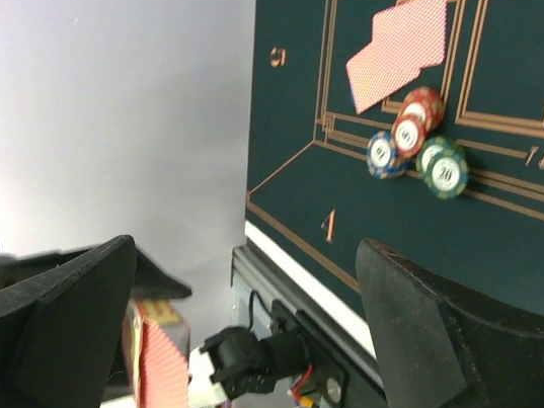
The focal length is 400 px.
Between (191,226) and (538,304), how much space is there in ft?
1.975

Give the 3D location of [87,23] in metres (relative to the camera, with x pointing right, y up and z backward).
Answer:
(-0.286, 0.280, -0.595)

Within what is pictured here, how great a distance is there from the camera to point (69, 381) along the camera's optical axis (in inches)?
3.69

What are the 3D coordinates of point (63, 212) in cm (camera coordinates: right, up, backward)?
(-35.9, -1.4, -66.7)

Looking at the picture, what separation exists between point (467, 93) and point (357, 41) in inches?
6.32

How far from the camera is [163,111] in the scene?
2.266 ft

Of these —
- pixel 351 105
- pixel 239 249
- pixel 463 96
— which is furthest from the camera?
pixel 239 249

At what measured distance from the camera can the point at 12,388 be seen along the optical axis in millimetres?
71

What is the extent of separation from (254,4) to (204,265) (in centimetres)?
51.4

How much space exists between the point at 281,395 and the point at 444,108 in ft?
1.831

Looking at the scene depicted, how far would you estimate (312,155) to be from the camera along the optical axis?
0.549 m

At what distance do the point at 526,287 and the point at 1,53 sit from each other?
70.0 cm

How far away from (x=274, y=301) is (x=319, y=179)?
25.4 centimetres

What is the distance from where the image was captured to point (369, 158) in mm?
414

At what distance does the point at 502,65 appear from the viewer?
305mm

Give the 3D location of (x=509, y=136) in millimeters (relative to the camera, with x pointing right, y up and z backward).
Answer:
(179, 52, -306)

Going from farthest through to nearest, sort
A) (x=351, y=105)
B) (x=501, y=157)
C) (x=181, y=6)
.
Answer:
(x=181, y=6) → (x=351, y=105) → (x=501, y=157)

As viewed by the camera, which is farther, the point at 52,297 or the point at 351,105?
the point at 351,105

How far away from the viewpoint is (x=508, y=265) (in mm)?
318

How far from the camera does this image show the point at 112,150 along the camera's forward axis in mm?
672

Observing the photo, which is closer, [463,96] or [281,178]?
[463,96]

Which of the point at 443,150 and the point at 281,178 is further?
the point at 281,178

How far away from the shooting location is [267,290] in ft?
2.357
